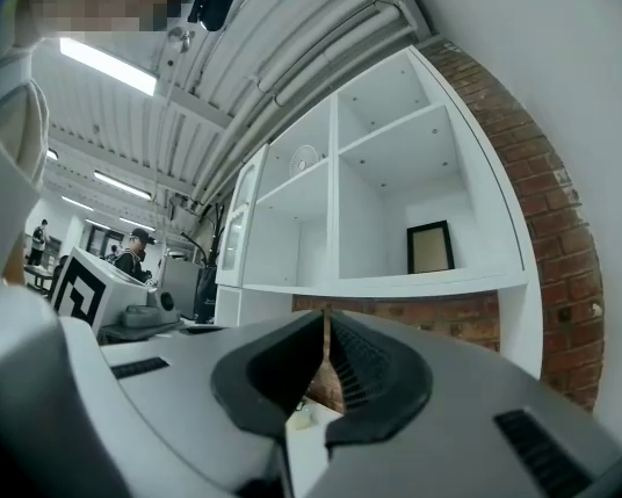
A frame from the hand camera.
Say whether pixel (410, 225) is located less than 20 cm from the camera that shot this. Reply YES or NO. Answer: NO
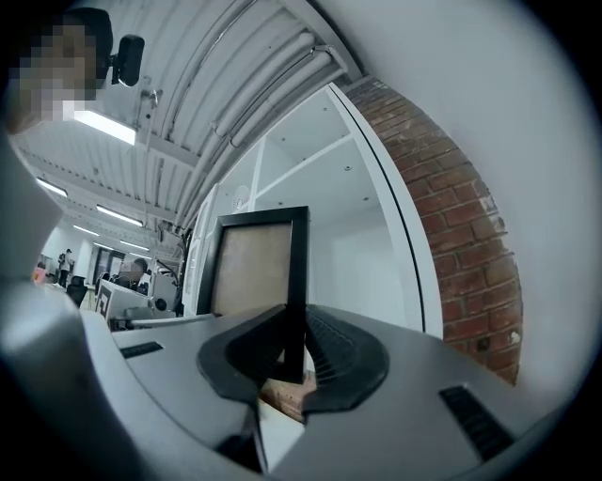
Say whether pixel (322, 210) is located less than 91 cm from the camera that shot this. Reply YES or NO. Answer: YES
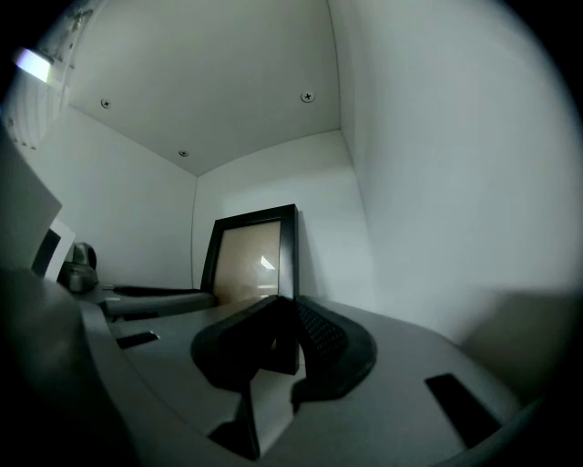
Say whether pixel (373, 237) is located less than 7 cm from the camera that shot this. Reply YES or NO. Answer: NO
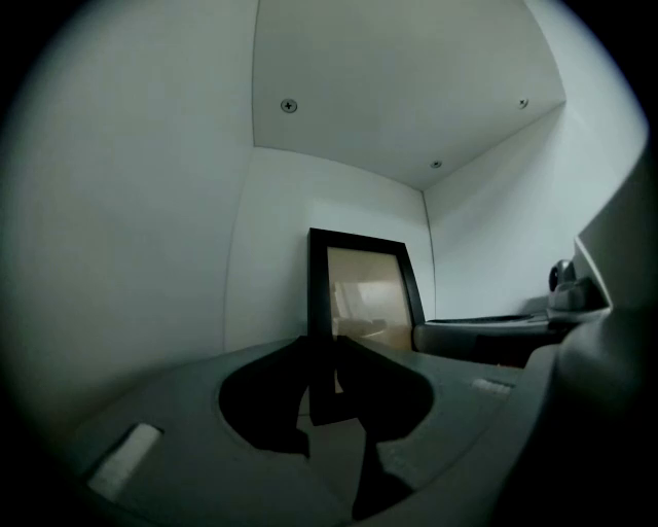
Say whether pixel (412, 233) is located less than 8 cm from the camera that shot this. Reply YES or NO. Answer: NO
